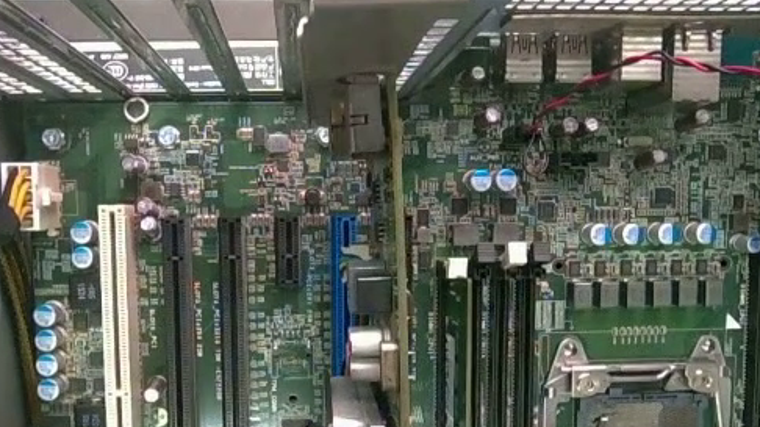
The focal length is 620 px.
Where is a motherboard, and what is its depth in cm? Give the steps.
Position in the image: (582, 257)
Edge pixels: (35, 293), (748, 320)
Apparent span = √((748 - 35)² + (320 - 293)²) = 714 px
Real span ≈ 27.4 cm
Distance = focal length · real span / apparent span = 620 · 27.4 / 714 = 23.8 cm
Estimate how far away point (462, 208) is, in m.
0.23
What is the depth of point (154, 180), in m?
0.23
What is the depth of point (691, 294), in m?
0.23
